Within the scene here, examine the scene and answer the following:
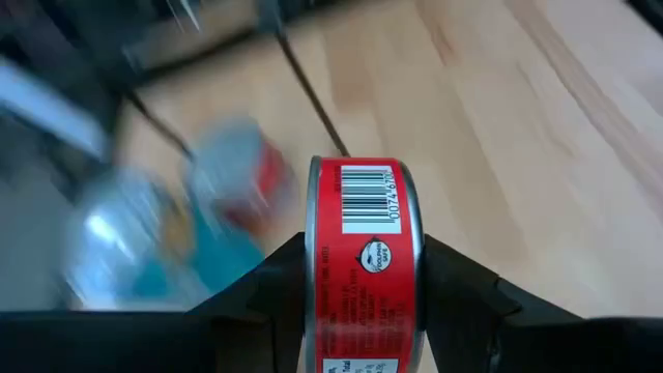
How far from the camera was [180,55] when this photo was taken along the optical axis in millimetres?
548

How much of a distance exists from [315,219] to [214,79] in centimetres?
48.9

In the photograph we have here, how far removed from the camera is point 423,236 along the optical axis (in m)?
0.092

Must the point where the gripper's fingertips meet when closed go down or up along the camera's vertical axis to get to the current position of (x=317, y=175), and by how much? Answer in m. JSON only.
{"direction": "up", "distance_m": 0.024}

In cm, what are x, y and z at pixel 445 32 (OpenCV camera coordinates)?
(13.2, -18.7, 39.5)

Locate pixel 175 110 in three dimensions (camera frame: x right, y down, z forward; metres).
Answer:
(-0.243, -0.122, 0.509)

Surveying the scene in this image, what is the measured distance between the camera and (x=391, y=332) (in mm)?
85

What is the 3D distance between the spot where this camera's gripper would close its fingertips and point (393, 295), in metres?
0.027

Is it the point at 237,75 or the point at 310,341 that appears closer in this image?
the point at 310,341

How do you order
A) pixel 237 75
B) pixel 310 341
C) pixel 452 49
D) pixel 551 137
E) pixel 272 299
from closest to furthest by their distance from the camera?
pixel 272 299 → pixel 310 341 → pixel 551 137 → pixel 452 49 → pixel 237 75

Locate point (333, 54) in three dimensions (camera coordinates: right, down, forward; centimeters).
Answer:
(-0.2, -18.1, 44.6)

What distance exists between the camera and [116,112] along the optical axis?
56.2cm

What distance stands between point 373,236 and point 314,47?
0.435m

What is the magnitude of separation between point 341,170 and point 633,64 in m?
0.353

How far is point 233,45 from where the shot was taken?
1.744 feet

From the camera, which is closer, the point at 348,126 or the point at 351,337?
the point at 351,337

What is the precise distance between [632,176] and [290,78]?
0.379 meters

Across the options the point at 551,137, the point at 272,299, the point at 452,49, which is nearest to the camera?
the point at 272,299

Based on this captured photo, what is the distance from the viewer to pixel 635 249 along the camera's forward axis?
244 mm

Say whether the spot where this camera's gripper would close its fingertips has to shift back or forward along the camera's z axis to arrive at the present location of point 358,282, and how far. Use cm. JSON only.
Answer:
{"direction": "back", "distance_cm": 2.6}

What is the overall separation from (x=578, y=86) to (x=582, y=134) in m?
0.053

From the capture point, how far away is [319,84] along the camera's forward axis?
0.430 m

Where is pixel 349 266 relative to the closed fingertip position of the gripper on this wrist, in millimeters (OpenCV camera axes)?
(-6, 0, -25)

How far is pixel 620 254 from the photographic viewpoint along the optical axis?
0.805 ft

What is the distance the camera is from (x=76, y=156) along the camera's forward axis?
1.676ft

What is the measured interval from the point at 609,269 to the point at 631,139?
0.378 ft

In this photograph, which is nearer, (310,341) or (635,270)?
(310,341)
